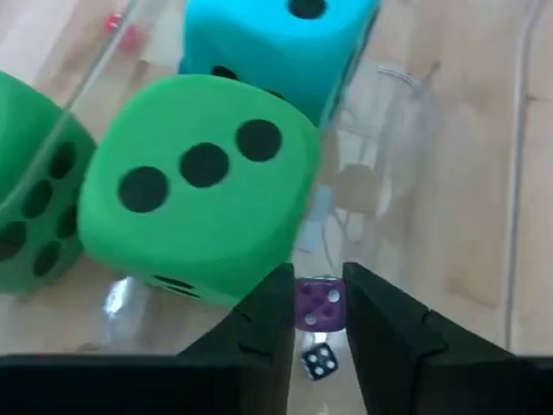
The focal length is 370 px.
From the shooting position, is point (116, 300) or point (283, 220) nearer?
point (283, 220)

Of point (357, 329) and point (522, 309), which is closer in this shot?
point (357, 329)

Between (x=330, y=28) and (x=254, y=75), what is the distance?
0.135 ft

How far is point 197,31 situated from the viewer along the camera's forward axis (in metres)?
0.17

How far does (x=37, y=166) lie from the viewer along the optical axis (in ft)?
0.49

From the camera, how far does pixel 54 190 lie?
0.527ft

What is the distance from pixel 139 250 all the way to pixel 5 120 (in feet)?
0.25

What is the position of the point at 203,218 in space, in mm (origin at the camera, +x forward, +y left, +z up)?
(122, 24, -4)

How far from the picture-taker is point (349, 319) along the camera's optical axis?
95 mm

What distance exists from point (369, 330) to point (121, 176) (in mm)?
93

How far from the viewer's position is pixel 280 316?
7.2cm

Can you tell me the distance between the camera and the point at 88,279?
195 millimetres

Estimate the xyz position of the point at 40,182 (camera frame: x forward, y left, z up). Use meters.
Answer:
(0.151, 0.095, 0.010)

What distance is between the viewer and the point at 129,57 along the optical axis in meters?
0.25

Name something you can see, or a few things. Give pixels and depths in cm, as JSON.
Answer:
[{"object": "tiny black die", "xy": [317, 362], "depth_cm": 17.8}, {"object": "tiny purple die", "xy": [317, 306], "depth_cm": 9.5}]

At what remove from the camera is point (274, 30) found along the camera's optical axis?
156 millimetres

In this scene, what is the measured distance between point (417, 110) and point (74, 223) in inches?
8.51

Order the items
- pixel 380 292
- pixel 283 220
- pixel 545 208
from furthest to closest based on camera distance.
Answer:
pixel 545 208 → pixel 283 220 → pixel 380 292
